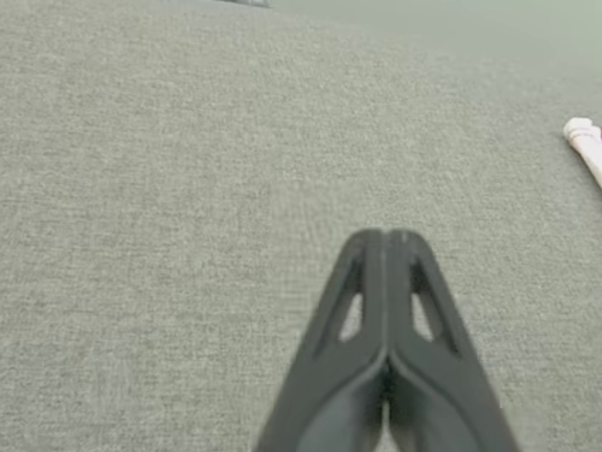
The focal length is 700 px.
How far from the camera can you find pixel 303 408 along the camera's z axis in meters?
0.073

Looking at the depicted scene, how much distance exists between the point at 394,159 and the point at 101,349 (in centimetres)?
16.4

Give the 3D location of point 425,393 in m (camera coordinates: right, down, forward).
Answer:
(0.013, 0.018, 0.073)

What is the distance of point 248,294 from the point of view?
0.243 m

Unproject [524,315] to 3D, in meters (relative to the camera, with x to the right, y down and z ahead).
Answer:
(0.087, 0.034, 0.261)

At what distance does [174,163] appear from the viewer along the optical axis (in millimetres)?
287

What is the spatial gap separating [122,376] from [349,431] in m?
0.153

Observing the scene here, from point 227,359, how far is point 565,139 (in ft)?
0.809

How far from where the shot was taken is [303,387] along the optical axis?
0.076 meters

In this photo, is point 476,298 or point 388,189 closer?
point 476,298

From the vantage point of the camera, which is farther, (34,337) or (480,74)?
(480,74)

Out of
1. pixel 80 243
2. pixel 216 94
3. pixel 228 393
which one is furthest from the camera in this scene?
pixel 216 94

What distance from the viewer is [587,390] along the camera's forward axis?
0.242m

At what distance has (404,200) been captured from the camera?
0.984 feet

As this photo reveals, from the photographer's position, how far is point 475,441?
0.219 feet

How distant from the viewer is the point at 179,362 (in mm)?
218

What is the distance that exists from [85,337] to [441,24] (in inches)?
27.83

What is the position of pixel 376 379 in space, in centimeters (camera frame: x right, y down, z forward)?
(0.9, 1.7, 7.7)

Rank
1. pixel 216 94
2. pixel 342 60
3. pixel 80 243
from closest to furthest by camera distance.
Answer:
1. pixel 80 243
2. pixel 216 94
3. pixel 342 60

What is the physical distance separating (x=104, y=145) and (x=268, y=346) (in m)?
0.115

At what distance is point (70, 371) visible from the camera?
209mm

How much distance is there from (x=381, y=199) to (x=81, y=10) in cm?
20.2
